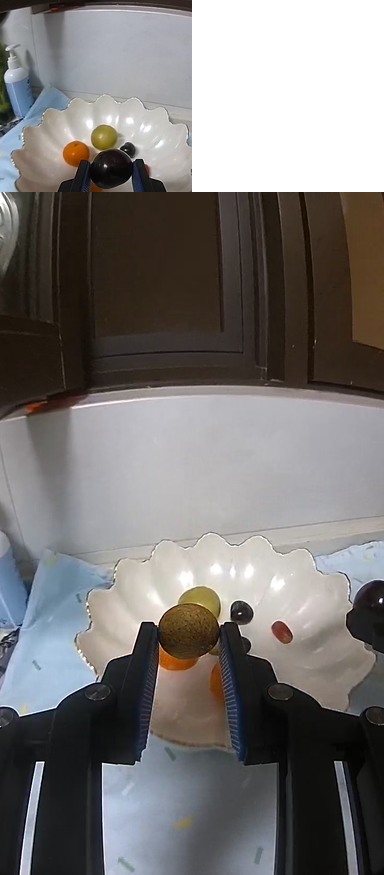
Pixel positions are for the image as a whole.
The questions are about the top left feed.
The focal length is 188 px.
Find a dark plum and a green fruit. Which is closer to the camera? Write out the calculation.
Dark plum: at (110, 168), depth ≈ 11.0 cm
Green fruit: at (103, 136), depth ≈ 32.2 cm
Depths: 11.0 < 32.2
Answer: dark plum
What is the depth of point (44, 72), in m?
0.426
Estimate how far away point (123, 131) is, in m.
0.372
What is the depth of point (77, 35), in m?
0.352
